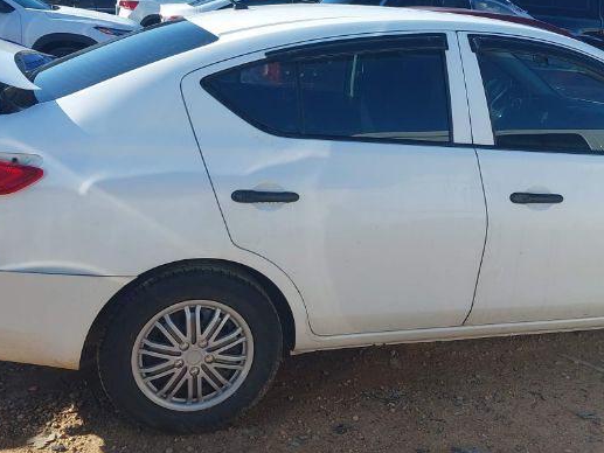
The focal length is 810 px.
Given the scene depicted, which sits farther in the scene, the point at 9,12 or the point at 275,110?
the point at 9,12

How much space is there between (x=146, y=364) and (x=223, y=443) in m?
0.45

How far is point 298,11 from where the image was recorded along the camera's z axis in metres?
3.76

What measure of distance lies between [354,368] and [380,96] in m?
1.35

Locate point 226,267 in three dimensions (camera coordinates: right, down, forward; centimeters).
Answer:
(-29, 16, 315)

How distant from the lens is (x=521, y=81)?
373cm

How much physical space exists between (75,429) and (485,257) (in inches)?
71.3

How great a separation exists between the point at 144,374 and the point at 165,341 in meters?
0.15

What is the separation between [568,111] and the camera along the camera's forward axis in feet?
12.2

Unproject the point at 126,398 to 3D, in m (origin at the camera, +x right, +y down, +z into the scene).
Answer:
(-0.67, 0.66, 3.23)

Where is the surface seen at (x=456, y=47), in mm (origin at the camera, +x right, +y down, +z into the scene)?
(656, -763, 3385)

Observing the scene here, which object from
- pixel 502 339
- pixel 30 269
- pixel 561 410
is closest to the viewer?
pixel 30 269

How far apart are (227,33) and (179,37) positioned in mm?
247

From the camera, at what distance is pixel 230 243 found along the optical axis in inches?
122

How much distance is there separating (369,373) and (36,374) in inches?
59.7

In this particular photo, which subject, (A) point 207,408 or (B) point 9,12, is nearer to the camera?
(A) point 207,408

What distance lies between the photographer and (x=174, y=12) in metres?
11.6

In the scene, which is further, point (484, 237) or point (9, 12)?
point (9, 12)

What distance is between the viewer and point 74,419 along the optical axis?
11.5ft

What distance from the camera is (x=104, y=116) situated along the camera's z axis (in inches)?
122

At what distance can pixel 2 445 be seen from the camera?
335cm

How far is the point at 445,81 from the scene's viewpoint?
3361 millimetres

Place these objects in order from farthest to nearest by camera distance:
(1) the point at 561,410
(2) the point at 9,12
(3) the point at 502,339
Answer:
(2) the point at 9,12 → (3) the point at 502,339 → (1) the point at 561,410
